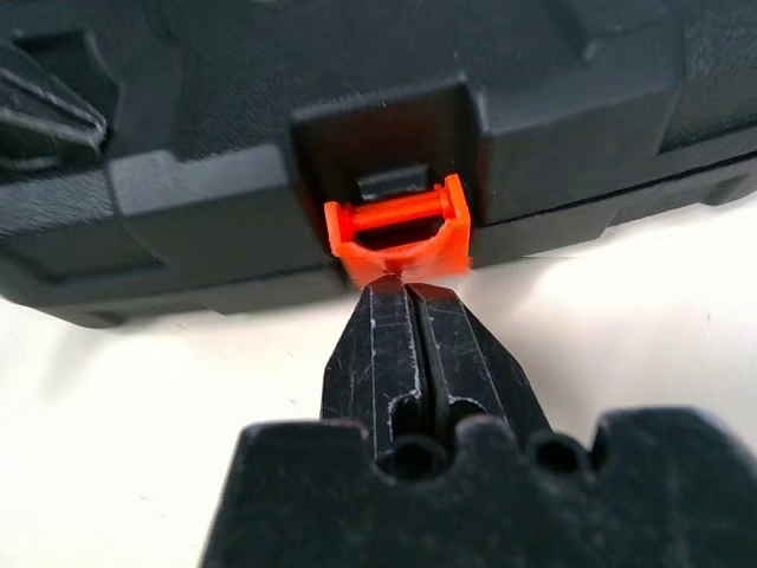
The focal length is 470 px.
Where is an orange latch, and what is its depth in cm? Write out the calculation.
Position in the image: (440, 253)
Endpoints: (333, 251), (470, 221)
Size in the image = √((470 - 333)² + (251 - 221)²) = 140 px
Physical size ≈ 2.9 cm
Depth = focal length × physical size / size in the image = 470 × 2.9 / 140 = 9.7 cm
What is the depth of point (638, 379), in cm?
11.5
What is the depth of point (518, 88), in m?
0.080
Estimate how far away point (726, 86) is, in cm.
8.1
